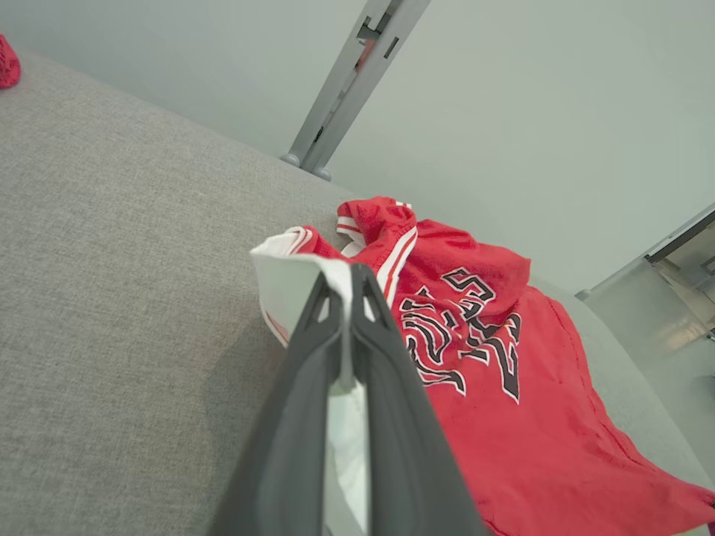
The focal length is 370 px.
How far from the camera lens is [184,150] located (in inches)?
11.76

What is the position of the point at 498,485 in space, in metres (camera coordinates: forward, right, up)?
(0.239, 0.091, -0.140)

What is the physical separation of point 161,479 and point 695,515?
32.1cm

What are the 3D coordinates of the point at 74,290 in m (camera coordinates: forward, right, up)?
(0.173, -0.143, -0.012)

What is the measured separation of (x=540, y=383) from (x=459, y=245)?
0.15 metres

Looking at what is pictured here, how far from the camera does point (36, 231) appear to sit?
179 millimetres

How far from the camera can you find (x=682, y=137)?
0.79 m

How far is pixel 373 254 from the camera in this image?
0.826 ft

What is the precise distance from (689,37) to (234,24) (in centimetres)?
78.8

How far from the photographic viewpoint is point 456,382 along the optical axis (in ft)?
0.83

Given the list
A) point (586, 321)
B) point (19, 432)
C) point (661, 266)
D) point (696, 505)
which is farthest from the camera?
point (661, 266)

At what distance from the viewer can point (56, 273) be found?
173 millimetres

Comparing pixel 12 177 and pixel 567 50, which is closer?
pixel 12 177

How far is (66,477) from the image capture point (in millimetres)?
132

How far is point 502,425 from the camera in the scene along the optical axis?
27.4 centimetres

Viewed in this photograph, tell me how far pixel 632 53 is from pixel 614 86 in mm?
59

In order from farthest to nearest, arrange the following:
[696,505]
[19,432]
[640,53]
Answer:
[640,53]
[696,505]
[19,432]

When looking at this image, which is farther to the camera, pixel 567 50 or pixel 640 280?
pixel 640 280

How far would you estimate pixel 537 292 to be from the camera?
1.439 ft

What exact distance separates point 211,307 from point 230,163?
16.7 cm

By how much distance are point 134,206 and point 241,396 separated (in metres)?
0.14

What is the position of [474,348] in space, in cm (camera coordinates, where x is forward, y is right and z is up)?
(29.5, 9.3, -6.4)
